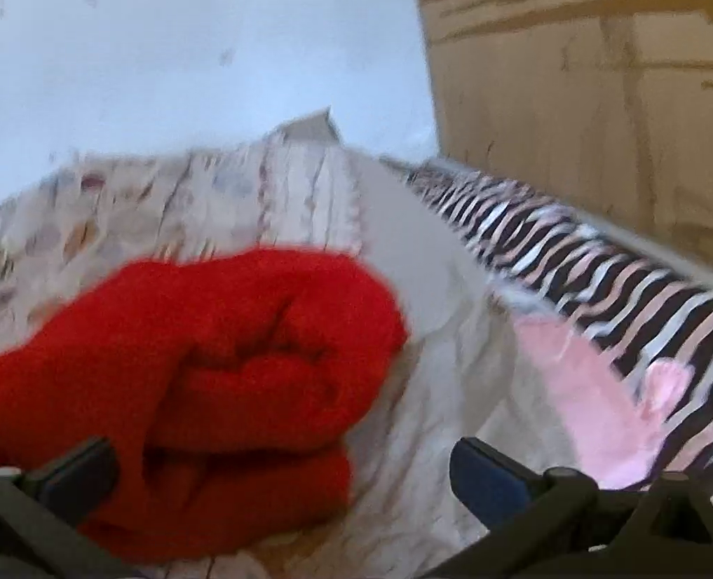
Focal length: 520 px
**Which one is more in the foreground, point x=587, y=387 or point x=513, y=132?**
point x=587, y=387

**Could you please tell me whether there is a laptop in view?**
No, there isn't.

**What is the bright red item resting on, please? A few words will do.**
Rumpled, light-coloured fabric

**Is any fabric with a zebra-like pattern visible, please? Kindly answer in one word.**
Yes

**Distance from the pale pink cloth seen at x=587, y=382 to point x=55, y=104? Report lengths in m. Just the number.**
1.638

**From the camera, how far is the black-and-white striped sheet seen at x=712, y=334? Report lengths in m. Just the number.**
0.302

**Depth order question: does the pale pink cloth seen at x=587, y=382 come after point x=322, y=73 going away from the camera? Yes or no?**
No.

